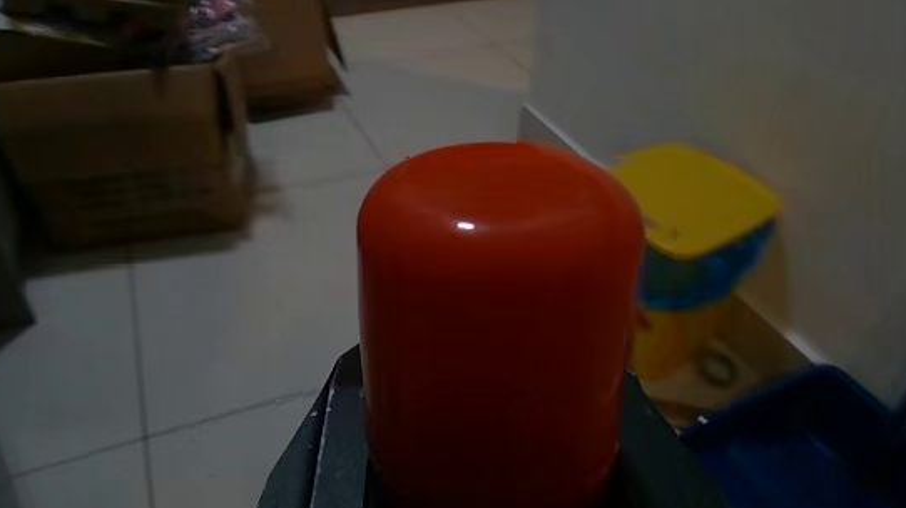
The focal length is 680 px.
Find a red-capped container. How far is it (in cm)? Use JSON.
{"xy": [470, 234], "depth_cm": 6.0}
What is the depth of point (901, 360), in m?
0.819
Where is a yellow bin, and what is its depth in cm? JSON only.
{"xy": [707, 213], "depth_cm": 89.6}
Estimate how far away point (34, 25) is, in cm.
105.9
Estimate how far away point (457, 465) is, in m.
0.064
